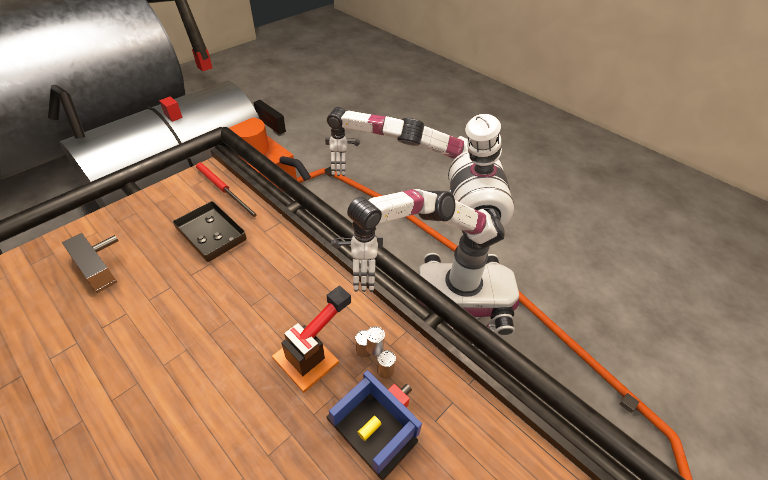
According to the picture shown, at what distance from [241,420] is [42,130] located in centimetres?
278.2

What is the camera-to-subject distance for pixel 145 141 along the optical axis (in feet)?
9.430

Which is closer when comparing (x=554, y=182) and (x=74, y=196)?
(x=74, y=196)

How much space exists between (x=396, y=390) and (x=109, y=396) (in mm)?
959

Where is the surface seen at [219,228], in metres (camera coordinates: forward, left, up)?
(1.982, 0.749, 0.052)

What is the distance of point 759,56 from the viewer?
126.63 inches

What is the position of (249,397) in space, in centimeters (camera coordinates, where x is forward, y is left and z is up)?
(146.7, 45.3, -53.0)

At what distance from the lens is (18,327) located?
5.301 ft

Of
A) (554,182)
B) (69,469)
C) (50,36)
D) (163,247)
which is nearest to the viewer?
(69,469)

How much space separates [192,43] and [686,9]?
4011 millimetres

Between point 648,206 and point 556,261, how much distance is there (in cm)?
110.4

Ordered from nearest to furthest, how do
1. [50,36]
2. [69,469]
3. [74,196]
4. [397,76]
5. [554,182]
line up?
1. [69,469]
2. [74,196]
3. [50,36]
4. [554,182]
5. [397,76]

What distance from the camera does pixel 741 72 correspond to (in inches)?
131.41

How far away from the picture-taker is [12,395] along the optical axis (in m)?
1.446

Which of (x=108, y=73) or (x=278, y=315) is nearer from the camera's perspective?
(x=278, y=315)

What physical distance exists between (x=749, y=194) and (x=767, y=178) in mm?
183

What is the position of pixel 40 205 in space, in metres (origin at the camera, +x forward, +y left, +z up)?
(2.085, 1.645, 0.165)

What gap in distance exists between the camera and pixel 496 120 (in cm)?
152.6

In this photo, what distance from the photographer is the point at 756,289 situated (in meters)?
3.015

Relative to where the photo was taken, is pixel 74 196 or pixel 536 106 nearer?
pixel 74 196

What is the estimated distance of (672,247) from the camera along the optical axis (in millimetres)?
3258

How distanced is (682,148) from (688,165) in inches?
6.71

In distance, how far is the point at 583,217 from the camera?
344.7cm
